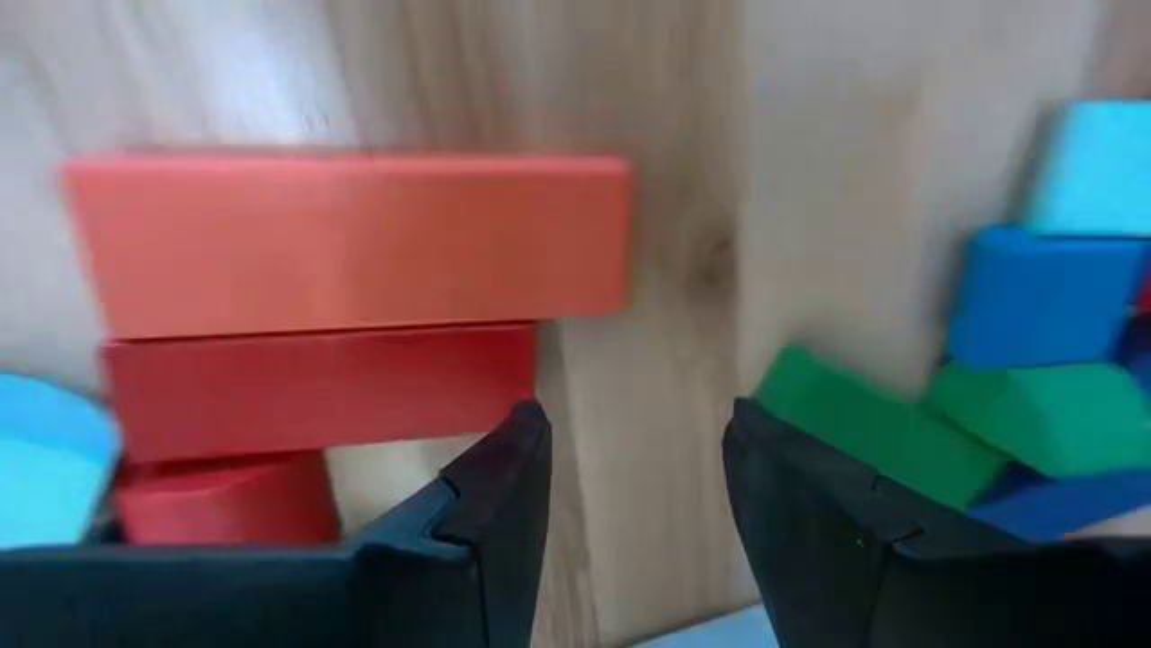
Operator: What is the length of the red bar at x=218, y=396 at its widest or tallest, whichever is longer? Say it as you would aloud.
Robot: seven centimetres
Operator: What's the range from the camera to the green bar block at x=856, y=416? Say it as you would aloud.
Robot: fourteen centimetres
